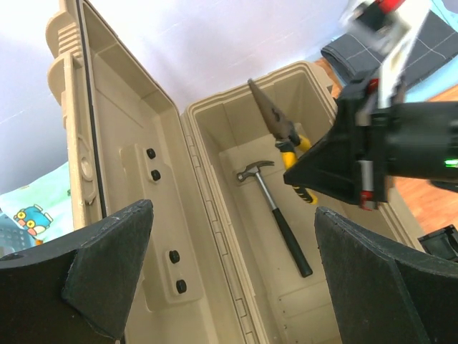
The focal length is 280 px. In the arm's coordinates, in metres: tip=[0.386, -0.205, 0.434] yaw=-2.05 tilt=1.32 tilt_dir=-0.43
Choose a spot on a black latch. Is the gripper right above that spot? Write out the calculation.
Black latch: pixel (439, 243)
Spot straight below the gripper: (275, 278)
Gap right in the image ≈ 0.230 m
Gap up in the image ≈ 0.036 m
Image right, in the arm's axes = (cos(yaw), sin(yaw)) = (cos(-2.05), sin(-2.05)) = (-0.461, -0.887)
Image up, in the arm's axes = (-sin(yaw), cos(yaw)) = (0.887, -0.461)
Move = gap right * image right + gap up * image up = 0.230 * (-0.461, -0.887) + 0.036 * (0.887, -0.461) = (-0.074, -0.221) m
Target = tip + move = (0.386, -0.205) + (-0.074, -0.221) = (0.312, -0.426) m
Length of the move = sqrt((-0.074)^2 + (-0.221)^2) = 0.233 m
Lined up (within 0.02 m)? 0.233 >= 0.02, so no
